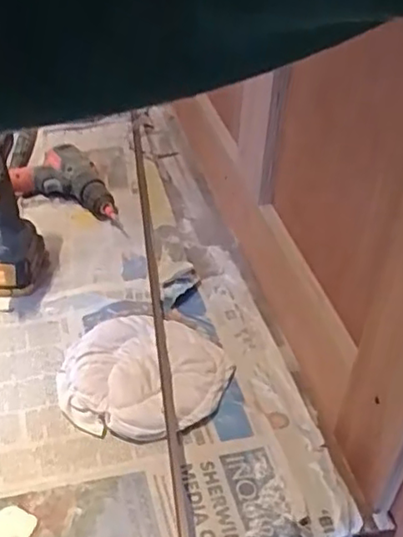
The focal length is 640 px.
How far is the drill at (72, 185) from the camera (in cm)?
103.4
